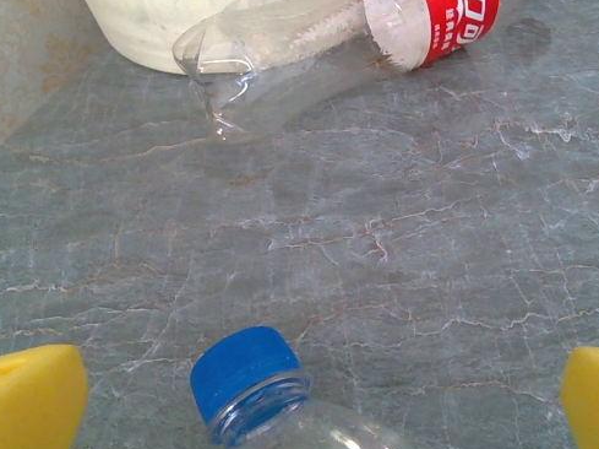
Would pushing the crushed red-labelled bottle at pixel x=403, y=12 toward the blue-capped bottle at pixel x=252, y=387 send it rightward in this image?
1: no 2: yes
1
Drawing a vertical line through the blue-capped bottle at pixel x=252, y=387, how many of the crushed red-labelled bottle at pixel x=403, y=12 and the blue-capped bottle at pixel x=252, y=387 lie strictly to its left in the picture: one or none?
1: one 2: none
2
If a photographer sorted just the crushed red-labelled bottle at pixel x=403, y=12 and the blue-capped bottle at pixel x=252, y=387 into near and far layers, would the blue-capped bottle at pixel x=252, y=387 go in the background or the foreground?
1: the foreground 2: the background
1
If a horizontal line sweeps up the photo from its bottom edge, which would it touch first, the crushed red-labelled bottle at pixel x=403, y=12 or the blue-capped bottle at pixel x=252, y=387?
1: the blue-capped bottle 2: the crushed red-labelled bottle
1
